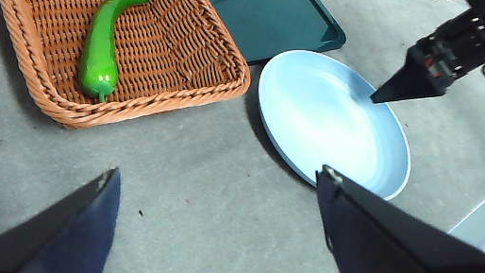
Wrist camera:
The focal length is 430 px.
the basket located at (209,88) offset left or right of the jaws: left: 0.010 m
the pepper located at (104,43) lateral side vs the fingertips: left
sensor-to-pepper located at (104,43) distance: 0.380 m
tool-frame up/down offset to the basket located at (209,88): down: 0.054 m
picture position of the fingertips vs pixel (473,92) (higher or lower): lower
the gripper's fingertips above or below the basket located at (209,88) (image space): below
